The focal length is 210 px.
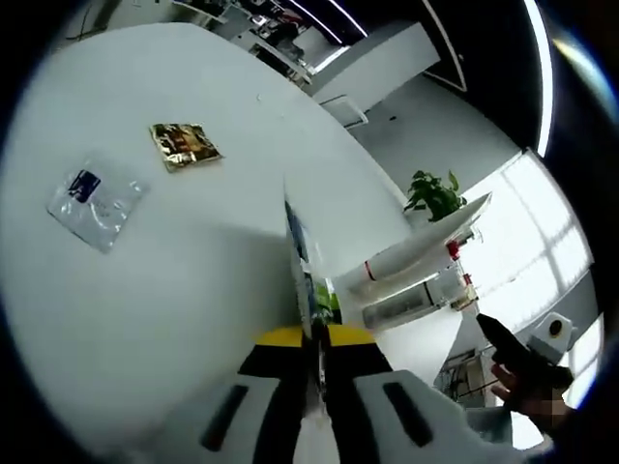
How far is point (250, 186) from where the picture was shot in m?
0.20

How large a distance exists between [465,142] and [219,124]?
3.08 meters

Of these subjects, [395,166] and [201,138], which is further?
[395,166]

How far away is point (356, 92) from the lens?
2.31m

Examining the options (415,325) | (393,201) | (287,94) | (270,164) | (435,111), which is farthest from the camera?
(435,111)

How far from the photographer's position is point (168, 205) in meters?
0.12

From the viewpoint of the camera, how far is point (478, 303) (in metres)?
1.62

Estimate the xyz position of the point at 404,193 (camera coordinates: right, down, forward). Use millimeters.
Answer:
(1240, -516, 2550)

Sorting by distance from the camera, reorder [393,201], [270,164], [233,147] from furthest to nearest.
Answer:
[393,201] → [270,164] → [233,147]

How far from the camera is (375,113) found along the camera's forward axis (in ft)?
10.31

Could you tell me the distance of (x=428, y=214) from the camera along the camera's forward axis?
851mm

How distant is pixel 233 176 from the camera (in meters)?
0.19

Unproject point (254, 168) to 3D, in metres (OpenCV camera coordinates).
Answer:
(-0.068, -0.073, 0.221)

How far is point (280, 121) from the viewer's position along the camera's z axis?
1.208ft

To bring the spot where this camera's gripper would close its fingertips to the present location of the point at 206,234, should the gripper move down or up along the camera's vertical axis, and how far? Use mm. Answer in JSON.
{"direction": "up", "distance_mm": 49}

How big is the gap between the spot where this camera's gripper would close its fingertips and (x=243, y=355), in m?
0.05

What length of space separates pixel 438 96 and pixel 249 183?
3.81m

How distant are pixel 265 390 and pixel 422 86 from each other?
4.21 metres

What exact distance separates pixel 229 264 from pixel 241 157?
134 mm

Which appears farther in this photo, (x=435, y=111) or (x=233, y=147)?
(x=435, y=111)

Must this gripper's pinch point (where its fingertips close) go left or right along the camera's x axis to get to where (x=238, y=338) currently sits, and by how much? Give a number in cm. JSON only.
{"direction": "left", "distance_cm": 4.5}

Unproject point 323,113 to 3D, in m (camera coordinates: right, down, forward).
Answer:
(0.047, -0.554, 0.843)

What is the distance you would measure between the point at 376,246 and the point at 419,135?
118.24 inches

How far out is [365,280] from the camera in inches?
8.69

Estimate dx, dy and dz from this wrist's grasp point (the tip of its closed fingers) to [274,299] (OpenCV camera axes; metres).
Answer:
(-0.028, 0.002, 0.027)

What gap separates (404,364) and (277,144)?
394 millimetres

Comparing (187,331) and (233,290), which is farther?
(233,290)
